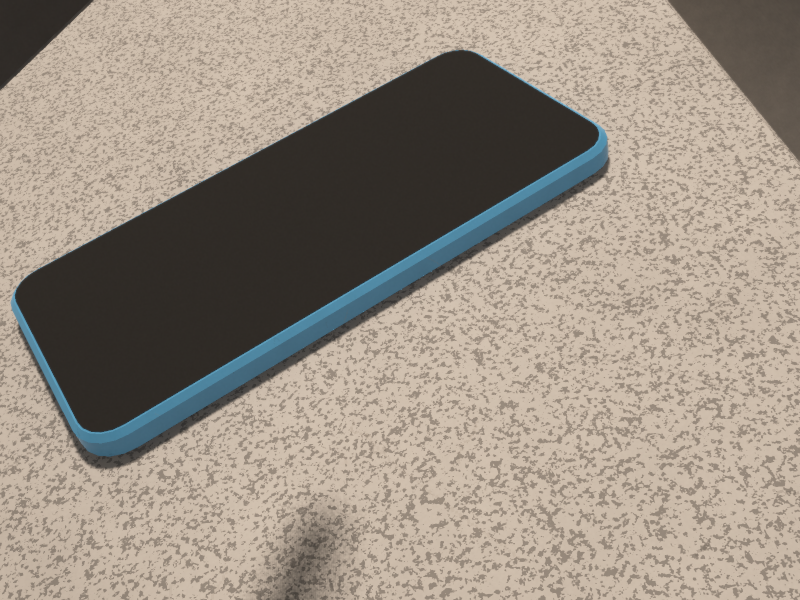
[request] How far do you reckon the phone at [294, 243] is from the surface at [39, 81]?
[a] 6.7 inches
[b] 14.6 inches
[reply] a
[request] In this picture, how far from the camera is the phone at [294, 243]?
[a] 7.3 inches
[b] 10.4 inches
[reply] b
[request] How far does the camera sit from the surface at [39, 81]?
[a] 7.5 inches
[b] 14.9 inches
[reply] b
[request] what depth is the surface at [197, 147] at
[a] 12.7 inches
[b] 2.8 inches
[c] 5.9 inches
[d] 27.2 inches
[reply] a
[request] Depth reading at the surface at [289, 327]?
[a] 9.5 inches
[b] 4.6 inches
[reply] a
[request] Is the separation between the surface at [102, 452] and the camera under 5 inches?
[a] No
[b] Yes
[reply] a
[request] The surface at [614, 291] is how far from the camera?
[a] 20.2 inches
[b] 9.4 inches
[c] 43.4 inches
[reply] b
